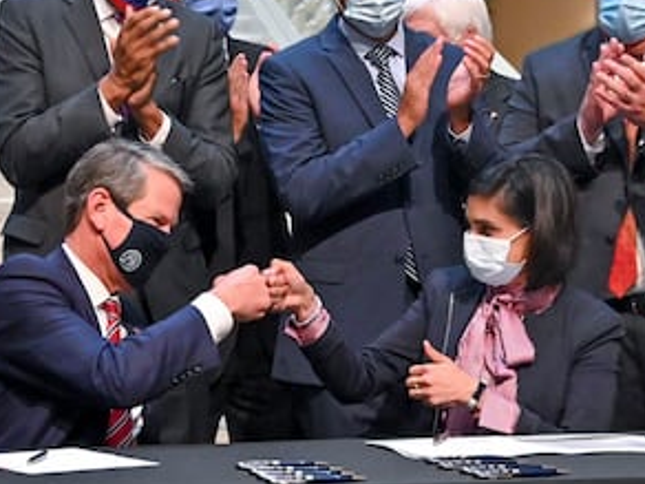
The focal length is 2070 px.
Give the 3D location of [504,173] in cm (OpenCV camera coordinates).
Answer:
(37, -14, 425)

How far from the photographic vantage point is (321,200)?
4505 mm

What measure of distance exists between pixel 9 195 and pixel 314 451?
5.14 m

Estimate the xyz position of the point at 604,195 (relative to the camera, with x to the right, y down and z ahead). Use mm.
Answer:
(617, -102, 4581)

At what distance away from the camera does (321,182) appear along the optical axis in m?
4.50

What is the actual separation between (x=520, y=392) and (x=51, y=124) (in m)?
1.13

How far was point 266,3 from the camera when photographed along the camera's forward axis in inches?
407

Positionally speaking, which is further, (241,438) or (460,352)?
(241,438)

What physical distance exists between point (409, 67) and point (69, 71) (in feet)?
2.63

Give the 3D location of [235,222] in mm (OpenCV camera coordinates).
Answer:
(-213, -48, 5047)

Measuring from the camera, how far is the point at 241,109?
510 centimetres

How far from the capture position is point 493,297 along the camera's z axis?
4.31 metres

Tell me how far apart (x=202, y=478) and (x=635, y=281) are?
174 cm

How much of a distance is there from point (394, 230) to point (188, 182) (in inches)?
28.6

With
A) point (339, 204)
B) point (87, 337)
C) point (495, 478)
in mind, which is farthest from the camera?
point (339, 204)

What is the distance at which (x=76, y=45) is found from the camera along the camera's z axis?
462 cm

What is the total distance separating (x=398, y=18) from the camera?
4.72 metres

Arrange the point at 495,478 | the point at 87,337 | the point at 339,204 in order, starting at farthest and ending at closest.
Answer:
the point at 339,204, the point at 87,337, the point at 495,478

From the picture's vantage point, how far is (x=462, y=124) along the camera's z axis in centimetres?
454

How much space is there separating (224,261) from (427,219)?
20.8 inches

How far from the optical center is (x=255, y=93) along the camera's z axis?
5.09 m

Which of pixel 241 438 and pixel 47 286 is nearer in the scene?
pixel 47 286
